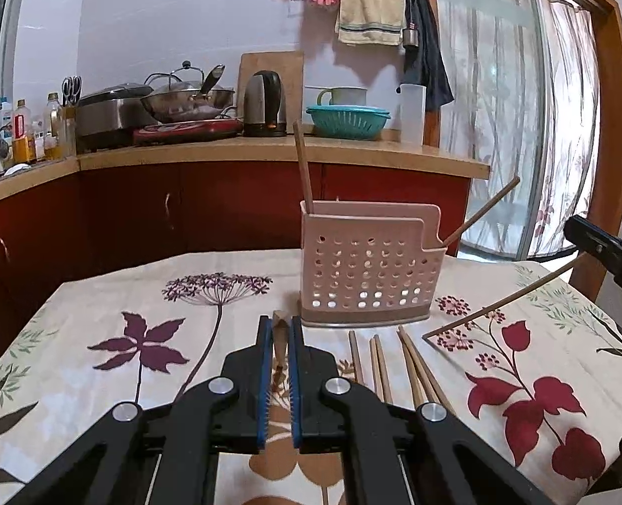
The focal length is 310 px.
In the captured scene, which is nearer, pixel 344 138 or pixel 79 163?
pixel 79 163

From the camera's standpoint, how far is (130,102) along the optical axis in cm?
84.0

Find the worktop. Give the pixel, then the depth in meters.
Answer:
(81, 328), 0.324 meters

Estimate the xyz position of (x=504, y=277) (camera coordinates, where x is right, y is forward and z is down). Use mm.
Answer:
(383, 520, 50)

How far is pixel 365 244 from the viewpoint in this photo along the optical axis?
1.114 feet

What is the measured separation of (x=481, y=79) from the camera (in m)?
1.199

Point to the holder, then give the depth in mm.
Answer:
[367,272], 360 mm

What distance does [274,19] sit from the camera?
3.246 feet

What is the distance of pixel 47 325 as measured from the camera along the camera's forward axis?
12.24 inches

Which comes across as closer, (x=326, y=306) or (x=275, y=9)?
(x=326, y=306)

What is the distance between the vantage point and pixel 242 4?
0.959m

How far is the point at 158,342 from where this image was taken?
0.328m

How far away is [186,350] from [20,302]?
0.596m

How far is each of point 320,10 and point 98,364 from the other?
1347 mm

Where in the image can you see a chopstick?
(280, 322)

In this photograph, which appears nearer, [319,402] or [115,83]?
[319,402]

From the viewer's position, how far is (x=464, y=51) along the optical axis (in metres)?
1.157

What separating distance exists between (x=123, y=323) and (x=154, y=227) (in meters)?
0.492

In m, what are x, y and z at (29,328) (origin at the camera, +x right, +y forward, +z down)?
(-0.403, 0.295, 0.113)

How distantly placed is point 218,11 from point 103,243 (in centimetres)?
105.9
